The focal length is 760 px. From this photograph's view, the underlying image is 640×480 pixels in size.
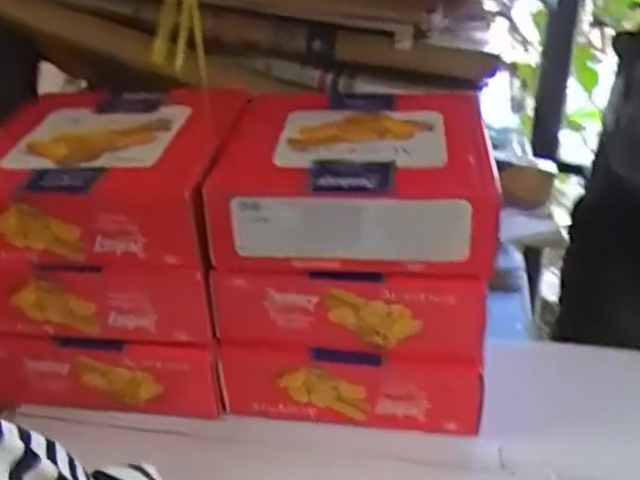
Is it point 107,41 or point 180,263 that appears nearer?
point 180,263

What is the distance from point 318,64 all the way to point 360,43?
63 mm

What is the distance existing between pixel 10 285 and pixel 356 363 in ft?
1.186

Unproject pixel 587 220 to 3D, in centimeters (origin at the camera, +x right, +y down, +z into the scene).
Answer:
(46.4, -3.4, 131.5)

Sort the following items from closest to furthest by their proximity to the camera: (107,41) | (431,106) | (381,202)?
(381,202)
(431,106)
(107,41)

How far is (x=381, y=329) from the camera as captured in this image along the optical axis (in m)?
0.753

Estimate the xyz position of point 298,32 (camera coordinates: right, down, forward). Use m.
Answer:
(-0.028, -0.263, 0.965)

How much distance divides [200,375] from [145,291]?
0.107 m

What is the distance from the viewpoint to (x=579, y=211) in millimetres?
1312

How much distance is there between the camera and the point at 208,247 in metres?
0.729

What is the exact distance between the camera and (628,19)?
0.938 m

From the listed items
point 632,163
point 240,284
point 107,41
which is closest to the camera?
point 240,284

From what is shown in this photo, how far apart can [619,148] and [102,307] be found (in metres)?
0.798

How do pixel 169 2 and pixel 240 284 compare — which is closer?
pixel 240 284

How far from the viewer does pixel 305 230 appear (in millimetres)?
704

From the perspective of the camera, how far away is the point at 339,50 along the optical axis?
3.201 ft

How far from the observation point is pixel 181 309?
30.01 inches

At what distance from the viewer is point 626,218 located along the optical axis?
1.248 metres

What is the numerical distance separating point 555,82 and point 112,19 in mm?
694

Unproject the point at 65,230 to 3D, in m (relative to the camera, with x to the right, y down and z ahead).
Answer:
(-0.247, -0.009, 0.740)

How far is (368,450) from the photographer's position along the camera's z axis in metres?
0.779

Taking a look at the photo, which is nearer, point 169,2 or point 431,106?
point 431,106

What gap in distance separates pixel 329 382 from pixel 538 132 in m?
0.733
